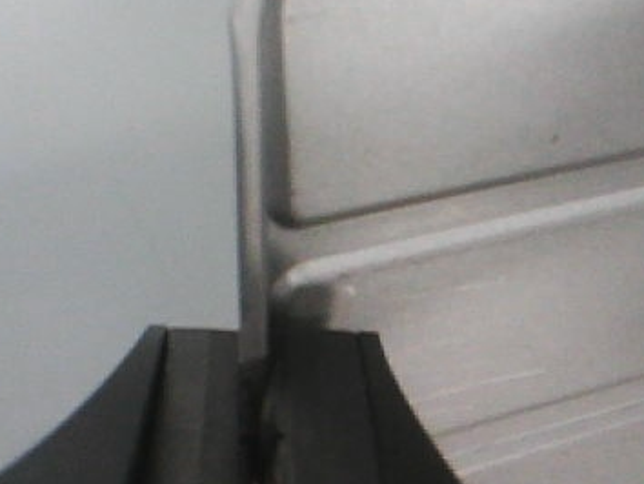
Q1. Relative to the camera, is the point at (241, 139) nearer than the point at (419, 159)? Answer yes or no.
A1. Yes

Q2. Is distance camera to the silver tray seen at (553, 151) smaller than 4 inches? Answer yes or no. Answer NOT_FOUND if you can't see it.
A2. No

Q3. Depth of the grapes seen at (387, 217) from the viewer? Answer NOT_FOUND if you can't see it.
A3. NOT_FOUND

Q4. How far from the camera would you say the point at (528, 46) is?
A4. Around 6.0 inches

